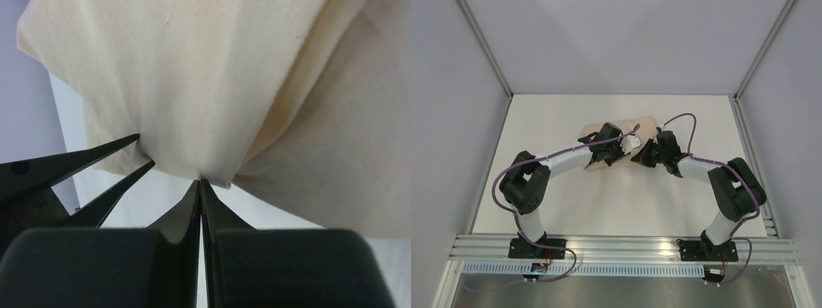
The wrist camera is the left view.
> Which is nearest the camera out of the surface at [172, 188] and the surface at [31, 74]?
The surface at [172, 188], by the look of it.
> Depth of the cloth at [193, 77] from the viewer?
The camera is 145 mm from the cloth at [193, 77].
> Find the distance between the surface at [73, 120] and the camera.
Roughly 530 mm.
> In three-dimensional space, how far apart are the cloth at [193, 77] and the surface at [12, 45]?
They're about 632 mm apart.
